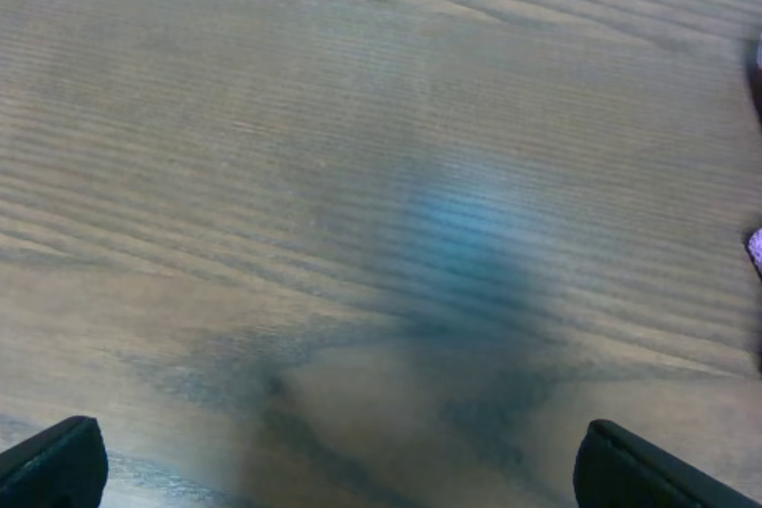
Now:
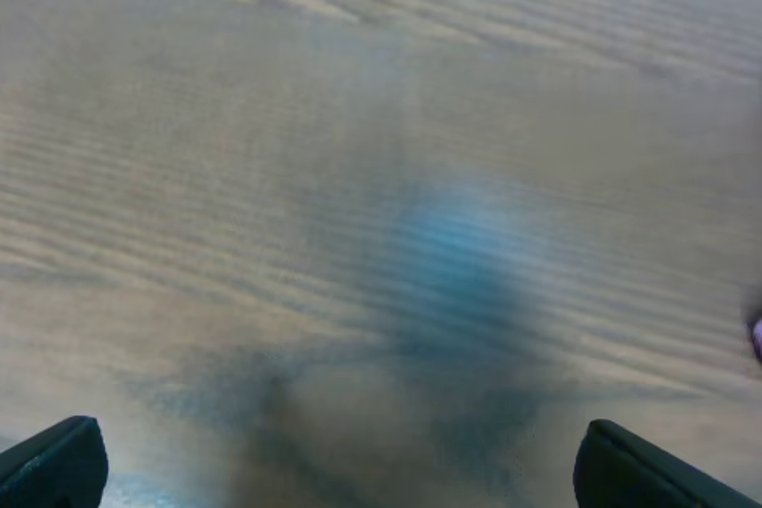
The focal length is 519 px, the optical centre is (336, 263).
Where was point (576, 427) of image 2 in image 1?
[587, 413]
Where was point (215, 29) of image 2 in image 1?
[220, 9]
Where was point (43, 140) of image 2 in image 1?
[49, 125]
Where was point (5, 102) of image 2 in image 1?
[10, 87]
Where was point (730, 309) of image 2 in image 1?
[746, 288]
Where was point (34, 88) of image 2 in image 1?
[38, 72]
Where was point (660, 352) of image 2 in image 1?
[677, 332]
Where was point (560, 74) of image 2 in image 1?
[573, 50]
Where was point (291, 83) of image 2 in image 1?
[298, 63]
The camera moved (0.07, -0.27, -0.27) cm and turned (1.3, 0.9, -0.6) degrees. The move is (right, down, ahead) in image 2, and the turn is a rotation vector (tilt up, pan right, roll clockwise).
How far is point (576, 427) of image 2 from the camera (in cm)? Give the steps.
Match in image 1: (587, 413)
Lens distortion: small
Without the rotation = (587, 413) rotated by (-1.3, -0.9, 0.6) degrees = (577, 427)
Shift in x = 577 − 576 = 1 px, too small to triangulate
Depth ≈ 19.9 cm
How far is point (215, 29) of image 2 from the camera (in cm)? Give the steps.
Match in image 1: (220, 9)
Lens distortion: small
Without the rotation = (220, 9) rotated by (-1.3, -0.9, 0.6) degrees = (215, 21)
Shift in y = 21 − 29 = -8 px, too small to triangulate
Depth ≈ 28.1 cm
